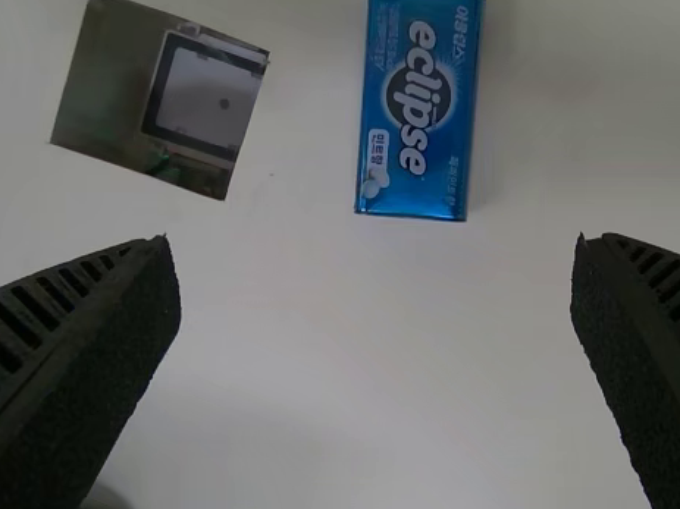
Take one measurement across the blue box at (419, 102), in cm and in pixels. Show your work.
Physical size ~ 3.7 cm
Endpoints: (363, 98), (474, 107)
Size in pixels = sqrt((474 - 363)**2 + (107 - 98)**2) = 111 px
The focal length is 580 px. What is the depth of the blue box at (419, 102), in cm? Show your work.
Depth = focal length * physical size / size in pixels = 580 * 3.7 / 111 = 19.3 cm
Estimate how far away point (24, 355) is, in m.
0.077
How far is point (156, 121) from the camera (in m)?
0.219
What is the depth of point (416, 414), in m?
0.231
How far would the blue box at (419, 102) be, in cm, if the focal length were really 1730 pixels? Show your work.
Depth = focal length * physical size / size in pixels = 1730 * 3.7 / 111 = 57.7 cm
